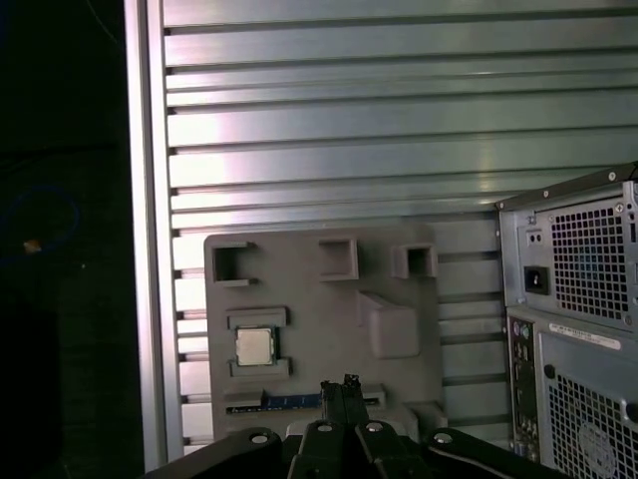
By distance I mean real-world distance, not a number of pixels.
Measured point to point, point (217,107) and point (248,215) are 111 mm apart.
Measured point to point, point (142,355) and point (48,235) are 1086 mm apart.
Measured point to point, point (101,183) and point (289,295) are 1102 mm apart.
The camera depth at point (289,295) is 374 mm.
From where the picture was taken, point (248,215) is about 383 mm away.
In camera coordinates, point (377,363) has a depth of 374 mm.
